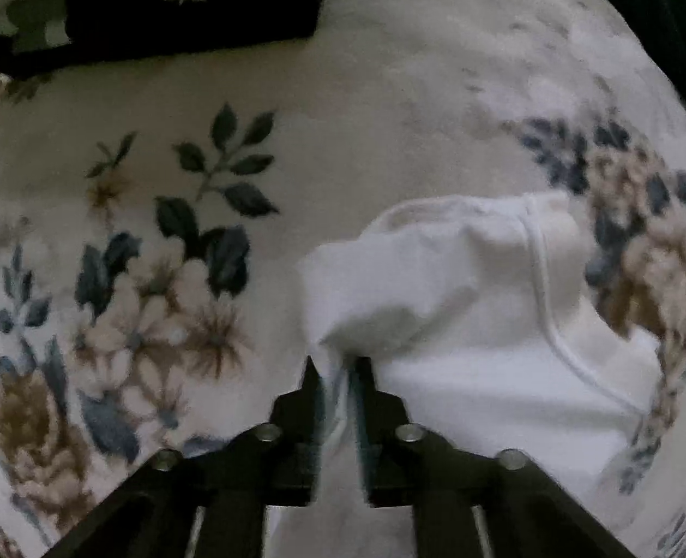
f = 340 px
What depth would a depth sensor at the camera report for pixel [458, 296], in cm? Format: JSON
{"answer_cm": 12.6}
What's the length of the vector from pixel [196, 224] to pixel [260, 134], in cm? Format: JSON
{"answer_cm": 5.4}
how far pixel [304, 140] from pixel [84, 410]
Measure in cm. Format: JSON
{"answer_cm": 19.4}
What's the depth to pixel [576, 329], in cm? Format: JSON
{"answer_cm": 13.9}
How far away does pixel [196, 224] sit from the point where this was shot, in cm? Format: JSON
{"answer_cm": 15.1}
